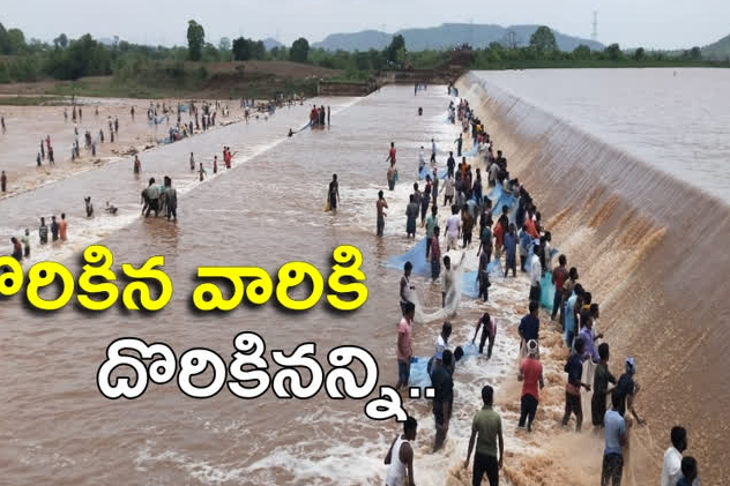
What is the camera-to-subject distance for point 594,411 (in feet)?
27.6

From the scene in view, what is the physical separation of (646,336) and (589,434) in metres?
1.91

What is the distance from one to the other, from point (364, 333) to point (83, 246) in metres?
8.72

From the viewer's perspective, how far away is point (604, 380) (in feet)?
26.2

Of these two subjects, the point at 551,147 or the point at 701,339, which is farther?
the point at 551,147

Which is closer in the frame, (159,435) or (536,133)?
(159,435)

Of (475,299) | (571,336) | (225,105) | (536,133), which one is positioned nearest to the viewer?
(571,336)

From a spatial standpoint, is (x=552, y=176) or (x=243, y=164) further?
(x=243, y=164)

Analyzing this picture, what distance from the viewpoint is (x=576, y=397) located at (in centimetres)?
852

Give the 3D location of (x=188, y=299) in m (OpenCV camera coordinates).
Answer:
(-3.37, 1.08, 13.82)

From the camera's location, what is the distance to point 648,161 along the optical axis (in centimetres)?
1580

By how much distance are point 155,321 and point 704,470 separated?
8.97 meters

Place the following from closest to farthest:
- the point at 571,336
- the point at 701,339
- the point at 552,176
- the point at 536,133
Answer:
the point at 701,339, the point at 571,336, the point at 552,176, the point at 536,133

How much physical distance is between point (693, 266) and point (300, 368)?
5.87 meters

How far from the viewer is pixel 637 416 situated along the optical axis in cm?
815

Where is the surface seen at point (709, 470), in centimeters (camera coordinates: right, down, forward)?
(331, 218, 690)

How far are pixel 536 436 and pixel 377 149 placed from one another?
26115 mm

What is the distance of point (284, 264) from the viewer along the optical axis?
1584cm

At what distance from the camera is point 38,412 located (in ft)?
30.6

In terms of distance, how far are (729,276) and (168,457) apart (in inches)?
284

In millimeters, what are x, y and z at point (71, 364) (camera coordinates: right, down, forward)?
(-4388, 1810, 10790)

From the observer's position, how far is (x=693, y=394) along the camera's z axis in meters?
7.86

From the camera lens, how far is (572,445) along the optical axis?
8.38 m
